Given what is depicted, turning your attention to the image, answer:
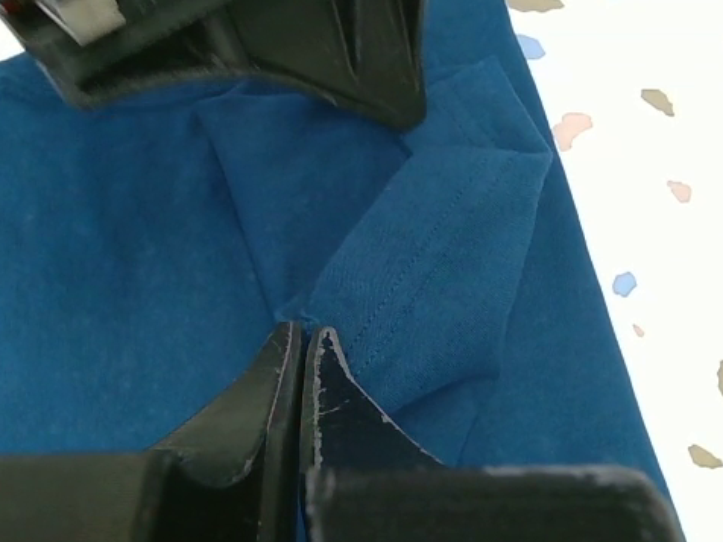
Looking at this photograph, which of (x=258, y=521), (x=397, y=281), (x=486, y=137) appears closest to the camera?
(x=258, y=521)

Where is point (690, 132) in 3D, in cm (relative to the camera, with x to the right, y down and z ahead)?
(12.1, -5.1, 21.9)

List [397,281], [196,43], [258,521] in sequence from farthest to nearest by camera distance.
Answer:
[397,281]
[196,43]
[258,521]

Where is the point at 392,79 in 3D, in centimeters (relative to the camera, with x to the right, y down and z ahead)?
(1.0, -6.0, 18.2)

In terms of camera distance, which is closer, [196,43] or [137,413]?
[196,43]

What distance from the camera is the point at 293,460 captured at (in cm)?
7.6

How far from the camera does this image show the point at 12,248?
0.21 metres

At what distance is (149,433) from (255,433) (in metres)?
0.12

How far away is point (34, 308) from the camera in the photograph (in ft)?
0.65

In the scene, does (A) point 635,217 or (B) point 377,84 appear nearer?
(B) point 377,84

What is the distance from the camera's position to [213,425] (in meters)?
0.09

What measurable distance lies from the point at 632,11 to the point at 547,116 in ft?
0.21

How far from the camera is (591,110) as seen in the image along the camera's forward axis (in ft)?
0.73

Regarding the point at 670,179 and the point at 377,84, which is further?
the point at 670,179

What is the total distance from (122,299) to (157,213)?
0.109 feet

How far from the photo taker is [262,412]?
0.09m

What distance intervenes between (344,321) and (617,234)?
10.4cm

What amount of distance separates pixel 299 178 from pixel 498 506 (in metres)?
0.18

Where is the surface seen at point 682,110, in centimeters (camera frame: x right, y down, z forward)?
(12.1, -6.1, 22.2)

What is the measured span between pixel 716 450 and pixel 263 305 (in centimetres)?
14.5

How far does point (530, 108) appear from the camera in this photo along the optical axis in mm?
216

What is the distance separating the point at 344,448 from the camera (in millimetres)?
77

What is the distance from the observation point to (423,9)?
6.62 inches
